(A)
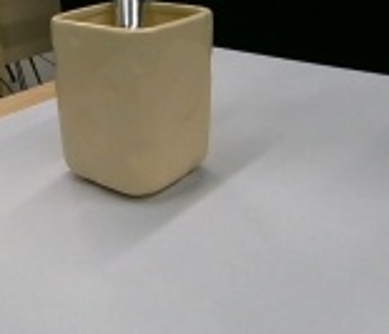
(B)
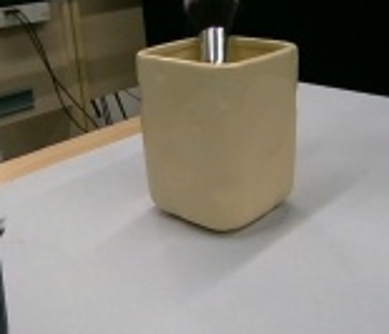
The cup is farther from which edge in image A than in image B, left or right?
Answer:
right
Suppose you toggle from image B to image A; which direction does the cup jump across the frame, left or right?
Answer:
left
